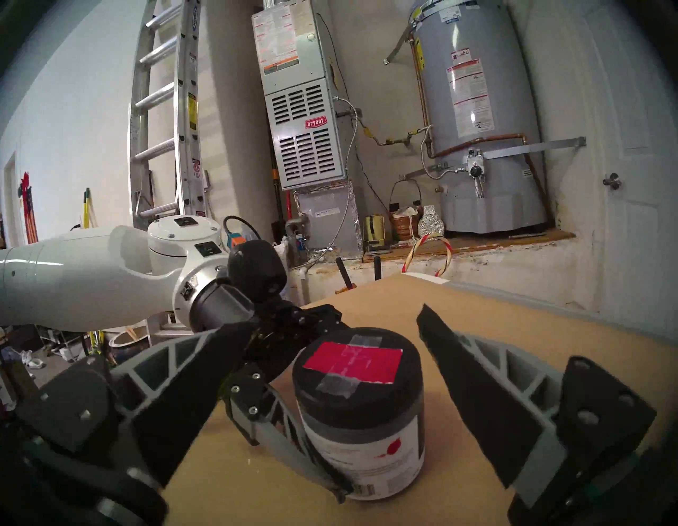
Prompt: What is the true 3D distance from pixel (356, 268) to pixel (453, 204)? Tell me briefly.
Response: The segment joining pixel (356, 268) and pixel (453, 204) has a length of 0.69m.

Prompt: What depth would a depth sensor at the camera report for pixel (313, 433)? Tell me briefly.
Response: The distance between the lens and pixel (313, 433) is 0.13m.

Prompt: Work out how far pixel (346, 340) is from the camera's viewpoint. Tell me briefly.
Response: Pixel (346, 340) lies at roughly 0.16m from the camera.

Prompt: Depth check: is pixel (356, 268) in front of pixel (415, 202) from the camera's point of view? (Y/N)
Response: Y.

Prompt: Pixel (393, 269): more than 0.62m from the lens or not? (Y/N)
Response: Y.

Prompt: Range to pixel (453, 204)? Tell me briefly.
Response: The camera is separated from pixel (453, 204) by 1.45m.

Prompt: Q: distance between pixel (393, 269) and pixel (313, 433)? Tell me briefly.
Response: Between pixel (393, 269) and pixel (313, 433), the distance is 1.20m.

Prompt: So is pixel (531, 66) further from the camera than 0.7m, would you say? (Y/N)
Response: Y.

